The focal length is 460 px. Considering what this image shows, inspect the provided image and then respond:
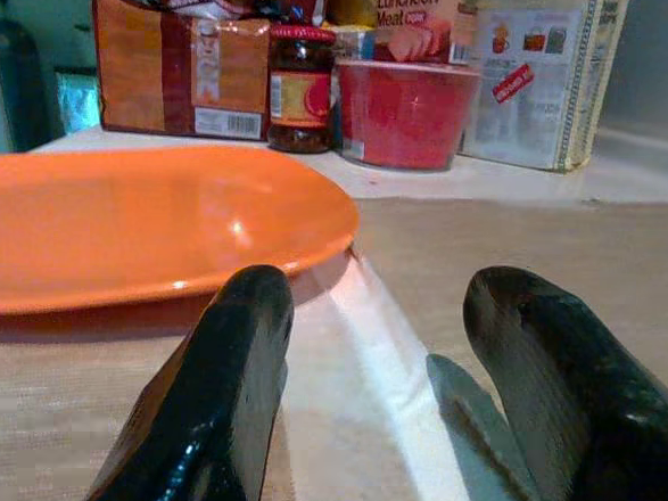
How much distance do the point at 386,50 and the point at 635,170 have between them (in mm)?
275

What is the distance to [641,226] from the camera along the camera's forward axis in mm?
274

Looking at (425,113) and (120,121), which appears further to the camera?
(120,121)

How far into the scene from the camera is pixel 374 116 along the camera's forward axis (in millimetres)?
368

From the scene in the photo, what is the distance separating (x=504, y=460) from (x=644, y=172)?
0.443m

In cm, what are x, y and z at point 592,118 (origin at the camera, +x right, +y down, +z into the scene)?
(24.7, -12.6, 42.8)

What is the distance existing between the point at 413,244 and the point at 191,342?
6.22 inches

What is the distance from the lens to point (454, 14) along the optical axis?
0.339 meters

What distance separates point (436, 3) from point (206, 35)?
0.677 feet

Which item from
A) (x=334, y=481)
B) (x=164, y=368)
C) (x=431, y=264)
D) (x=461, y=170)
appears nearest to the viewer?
(x=164, y=368)

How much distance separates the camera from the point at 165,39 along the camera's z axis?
412 mm

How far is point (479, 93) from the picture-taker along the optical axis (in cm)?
44.2

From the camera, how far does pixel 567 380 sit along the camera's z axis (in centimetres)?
6.5

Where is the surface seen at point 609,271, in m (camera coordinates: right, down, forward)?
(0.124, 0.009, 0.203)

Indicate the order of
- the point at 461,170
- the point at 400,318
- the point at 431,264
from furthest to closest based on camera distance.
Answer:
the point at 461,170 > the point at 431,264 > the point at 400,318

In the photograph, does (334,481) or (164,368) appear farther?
(334,481)

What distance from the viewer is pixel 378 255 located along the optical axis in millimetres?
201

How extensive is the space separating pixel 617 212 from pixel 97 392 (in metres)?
0.317

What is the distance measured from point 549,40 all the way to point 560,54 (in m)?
0.015

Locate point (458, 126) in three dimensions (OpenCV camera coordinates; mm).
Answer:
(104, -104, 382)

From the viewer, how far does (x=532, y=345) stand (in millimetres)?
75

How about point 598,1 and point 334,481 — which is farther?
point 598,1

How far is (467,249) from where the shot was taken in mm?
216
